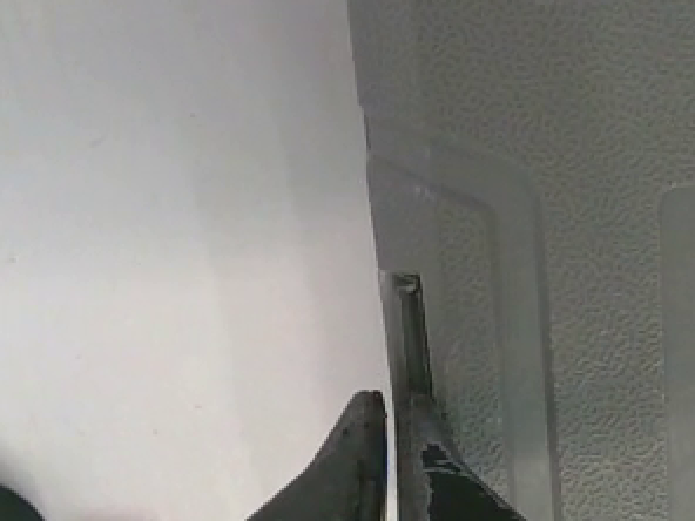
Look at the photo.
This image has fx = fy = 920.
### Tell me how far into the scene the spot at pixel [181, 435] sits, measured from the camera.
203 mm.

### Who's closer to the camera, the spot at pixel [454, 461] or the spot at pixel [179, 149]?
The spot at pixel [454, 461].

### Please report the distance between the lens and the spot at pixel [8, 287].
200 mm.

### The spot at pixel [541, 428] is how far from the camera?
146 mm.

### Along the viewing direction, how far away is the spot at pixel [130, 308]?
198 mm.

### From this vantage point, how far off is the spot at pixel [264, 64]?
183 mm.

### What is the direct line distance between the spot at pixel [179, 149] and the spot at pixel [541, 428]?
92 mm.

